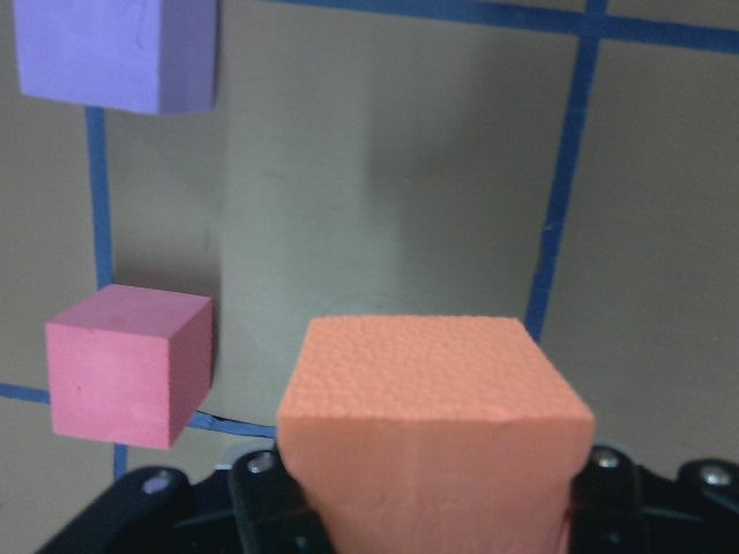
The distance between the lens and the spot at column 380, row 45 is 25.7cm.
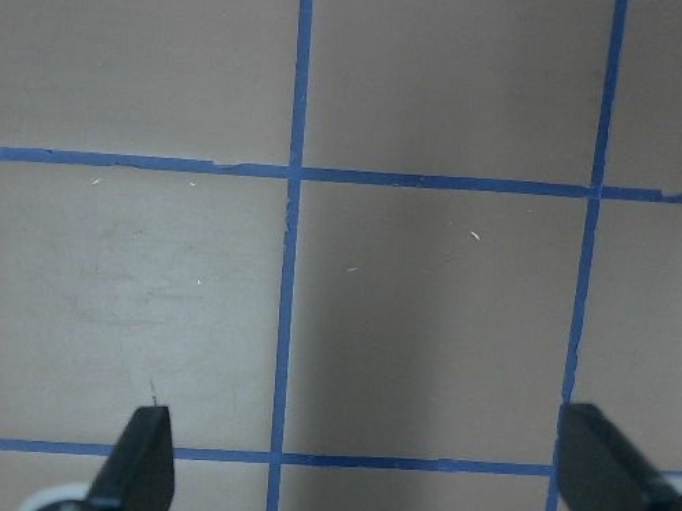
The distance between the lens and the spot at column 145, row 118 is 48.8cm.
